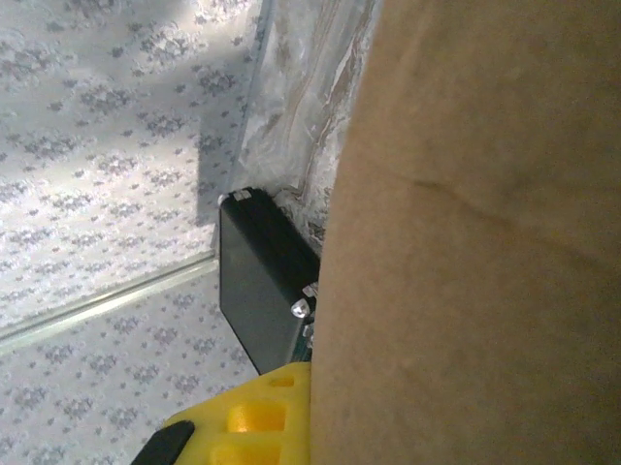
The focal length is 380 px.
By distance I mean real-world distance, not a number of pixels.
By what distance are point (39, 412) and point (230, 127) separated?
0.651m

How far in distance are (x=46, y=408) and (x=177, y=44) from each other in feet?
2.367

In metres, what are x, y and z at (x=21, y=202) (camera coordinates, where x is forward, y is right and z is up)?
(0.470, -0.363, 0.038)

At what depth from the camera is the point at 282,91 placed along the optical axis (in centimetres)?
41.2

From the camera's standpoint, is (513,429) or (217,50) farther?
(217,50)

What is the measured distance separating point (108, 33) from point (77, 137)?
0.449 ft

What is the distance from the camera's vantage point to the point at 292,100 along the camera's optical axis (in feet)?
1.326

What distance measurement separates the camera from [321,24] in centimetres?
32.8

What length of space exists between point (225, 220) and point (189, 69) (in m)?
0.189

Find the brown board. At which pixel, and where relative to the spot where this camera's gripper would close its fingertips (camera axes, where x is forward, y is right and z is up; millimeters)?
(466,243), offset (-38, 22, 34)

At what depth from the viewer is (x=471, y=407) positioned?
4.9cm

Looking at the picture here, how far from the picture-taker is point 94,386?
753mm

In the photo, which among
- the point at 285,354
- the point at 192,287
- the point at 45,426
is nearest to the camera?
the point at 285,354

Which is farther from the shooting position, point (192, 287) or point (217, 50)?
point (192, 287)

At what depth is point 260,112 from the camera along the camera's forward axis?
1.538 ft

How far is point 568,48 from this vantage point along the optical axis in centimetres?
4.9

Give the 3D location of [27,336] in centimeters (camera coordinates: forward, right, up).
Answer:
(74.3, -56.4, -20.6)

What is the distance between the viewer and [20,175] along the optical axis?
1.422 ft
